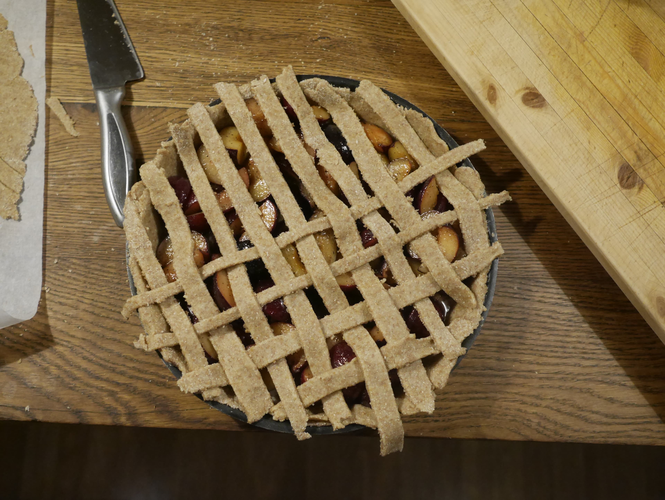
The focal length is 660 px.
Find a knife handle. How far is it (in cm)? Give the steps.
Location: (116, 150)
Opposite edges: (110, 88), (121, 226)
Size in the image = sqrt((121 - 110)^2 + (226 - 88)^2) = 138 px
Physical size: about 11.0 cm
Distance = focal length * physical size / size in the image = 660 * 11.0 / 138 = 52.6 cm
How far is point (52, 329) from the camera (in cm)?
54.1
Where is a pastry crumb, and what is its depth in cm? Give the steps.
Location: (62, 116)
Opposite edges: (49, 97), (77, 136)
Size in the image = sqrt((77 - 49)^2 + (136 - 97)^2) = 48 px
Physical size: about 4.0 cm
Distance = focal length * physical size / size in the image = 660 * 4.0 / 48 = 55.0 cm
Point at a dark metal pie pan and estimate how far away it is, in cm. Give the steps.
Location: (465, 343)
Opposite edges: (265, 426), (443, 130)
Size in the image = sqrt((443 - 265)^2 + (426 - 130)^2) = 345 px
Physical size: about 23.9 cm
Distance = focal length * physical size / size in the image = 660 * 23.9 / 345 = 45.7 cm
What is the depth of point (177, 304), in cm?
44.8
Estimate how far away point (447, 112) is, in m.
0.560
